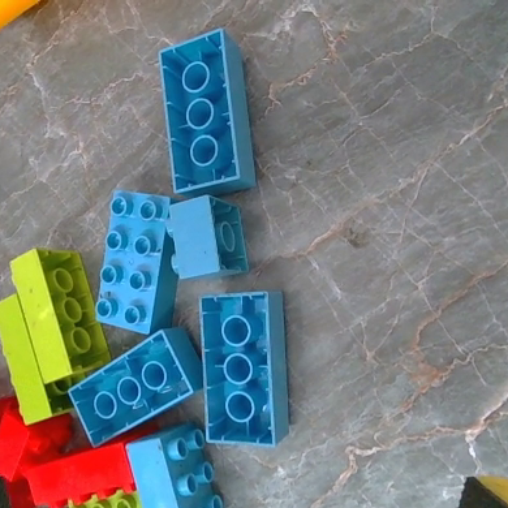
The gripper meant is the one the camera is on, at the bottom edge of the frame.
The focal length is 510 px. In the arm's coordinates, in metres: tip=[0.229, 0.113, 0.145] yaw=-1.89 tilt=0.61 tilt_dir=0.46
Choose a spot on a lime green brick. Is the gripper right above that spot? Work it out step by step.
Lime green brick: at (47, 276)
Where the gripper would land: (372, 384)
Offset right in the picture ≈ -0.149 m
Offset up in the picture ≈ 0.047 m
Picture right, in the arm's axes = (cos(yaw), sin(yaw)) = (cos(-1.89), sin(-1.89)) = (-0.314, -0.949)
Picture up, in the arm's axes = (-sin(yaw), cos(yaw)) = (0.949, -0.314)
Move = offset right × picture right + offset up × picture up = -0.149 × (-0.314, -0.949) + 0.047 × (0.949, -0.314) = (0.091, 0.127) m
Target = tip + move = (0.229, 0.113) + (0.091, 0.127) = (0.320, 0.240) m
Distance to move = √(0.091² + 0.127²) = 0.156 m
Lined up (within 0.02 m)? 0.156 ≥ 0.02, so no
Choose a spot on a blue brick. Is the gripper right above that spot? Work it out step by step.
Blue brick: at (203, 84)
Where the gripper would land: (372, 384)
Offset right in the picture ≈ -0.072 m
Offset up in the picture ≈ 0.131 m
Picture right, in the arm's axes = (cos(yaw), sin(yaw)) = (cos(-1.89), sin(-1.89)) = (-0.314, -0.949)
Picture up, in the arm's axes = (-sin(yaw), cos(yaw)) = (0.949, -0.314)
Move = offset right × picture right + offset up × picture up = -0.072 × (-0.314, -0.949) + 0.131 × (0.949, -0.314) = (0.147, 0.027) m
Target = tip + move = (0.229, 0.113) + (0.147, 0.027) = (0.376, 0.140) m
Distance to move = √(0.147² + 0.027²) = 0.149 m
Lined up (within 0.02 m)? 0.149 ≥ 0.02, so no
